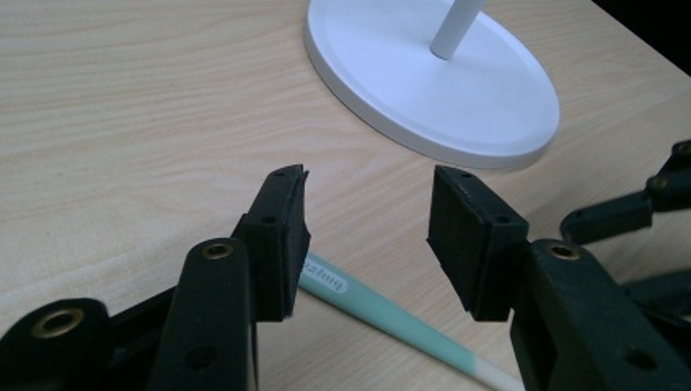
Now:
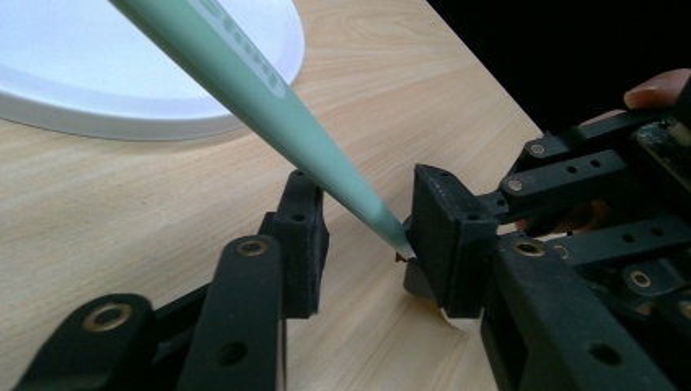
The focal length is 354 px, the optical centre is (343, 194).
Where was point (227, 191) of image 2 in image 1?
[535, 200]
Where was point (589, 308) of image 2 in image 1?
on the gripper
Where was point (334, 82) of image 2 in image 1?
[574, 121]
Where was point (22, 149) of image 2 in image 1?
hidden
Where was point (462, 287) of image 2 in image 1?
on the gripper
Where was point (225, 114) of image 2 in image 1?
[529, 151]
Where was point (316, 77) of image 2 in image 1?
[562, 119]
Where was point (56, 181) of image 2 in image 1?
hidden
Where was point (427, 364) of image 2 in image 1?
out of view
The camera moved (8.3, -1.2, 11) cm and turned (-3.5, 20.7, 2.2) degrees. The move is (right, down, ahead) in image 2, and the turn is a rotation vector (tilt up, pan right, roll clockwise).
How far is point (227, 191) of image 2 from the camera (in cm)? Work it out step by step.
Match in image 1: (535, 200)
Lens distortion: small
Without the rotation = (535, 200) rotated by (3.5, -20.7, -2.2) degrees = (391, 174)
Disparity in x = 391 − 227 = 164 px
Pixels from centre = 391 − 343 = 48 px
Depth = (focal length × move right − pixels from centre × move ahead) ÷ disparity = (354 × 8.3 − 48 × 11) ÷ 164 = (2938.2 − 528) ÷ 164 = 2410.2 ÷ 164 = 14.7 cm
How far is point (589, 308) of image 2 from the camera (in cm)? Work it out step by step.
Match in image 1: it moves with the camera, so can't triangulate
Depth by eye ≈ 5.7 cm
